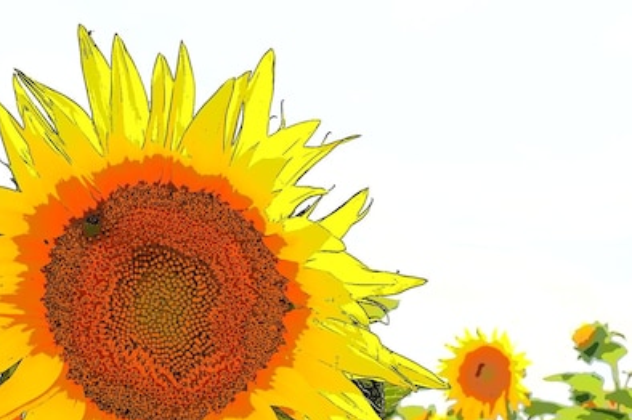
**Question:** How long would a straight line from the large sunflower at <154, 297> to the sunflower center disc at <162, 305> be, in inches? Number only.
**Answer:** 0.2

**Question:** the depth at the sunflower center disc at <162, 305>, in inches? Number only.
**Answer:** 31.7

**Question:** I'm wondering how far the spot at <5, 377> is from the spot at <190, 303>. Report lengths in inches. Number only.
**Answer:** 3.9

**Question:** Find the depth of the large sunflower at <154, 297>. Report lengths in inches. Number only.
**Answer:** 31.7

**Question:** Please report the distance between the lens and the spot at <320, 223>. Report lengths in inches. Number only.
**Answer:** 30.6

